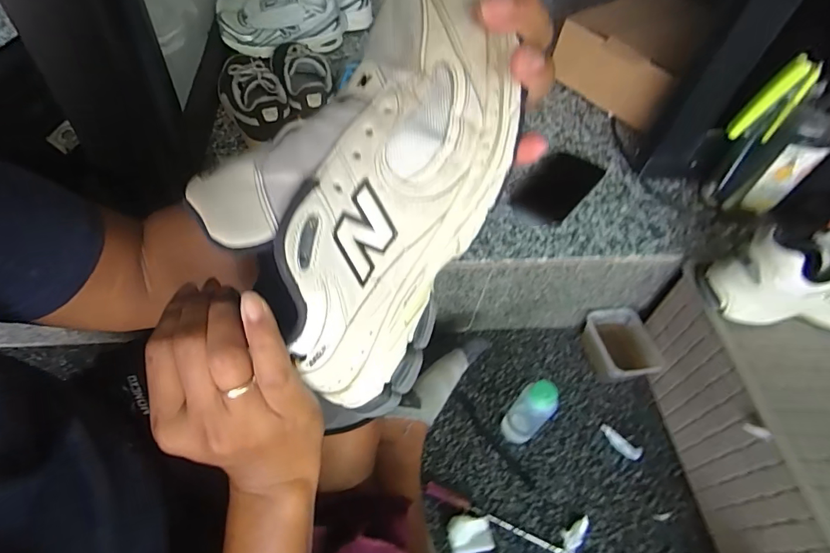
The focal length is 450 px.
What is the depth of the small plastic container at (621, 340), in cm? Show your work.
Opposite edges: (582, 348), (658, 348)
Actual size parallel to the image plane ≈ 11.7 cm
Apparent size = 658 − 582 = 76 px
Depth = focal length × actual size / apparent size = 450 × 11.7 / 76 = 69.3 cm
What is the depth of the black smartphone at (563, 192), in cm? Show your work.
Opposite edges: (584, 158), (528, 218)
Actual size parallel to the image plane ≈ 12.6 cm
Apparent size = √((584 − 528)² + (218 − 158)²) = 82 px
Depth = focal length × actual size / apparent size = 450 × 12.6 / 82 = 69.1 cm
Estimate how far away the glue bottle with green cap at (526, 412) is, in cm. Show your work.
Opposite edges: (553, 383), (505, 439)
Actual size parallel to the image plane ≈ 9.8 cm
Apparent size = √((553 − 505)² + (439 − 383)²) = 74 px
Depth = focal length × actual size / apparent size = 450 × 9.8 / 74 = 59.6 cm
